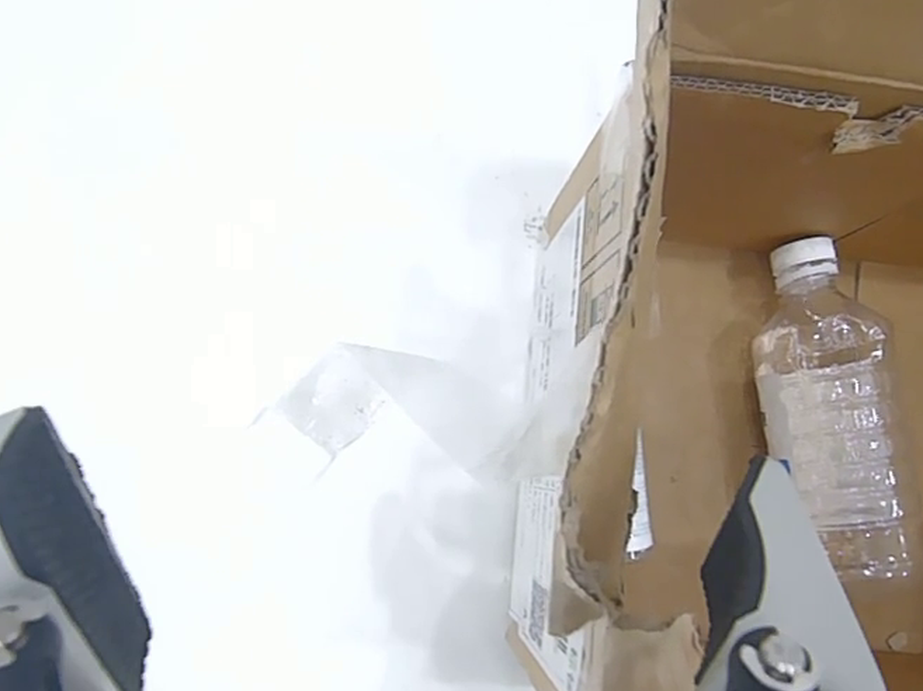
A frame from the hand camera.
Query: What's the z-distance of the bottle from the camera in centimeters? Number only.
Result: 33.2
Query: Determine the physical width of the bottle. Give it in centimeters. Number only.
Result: 6.1
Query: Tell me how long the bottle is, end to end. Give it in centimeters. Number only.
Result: 18.0
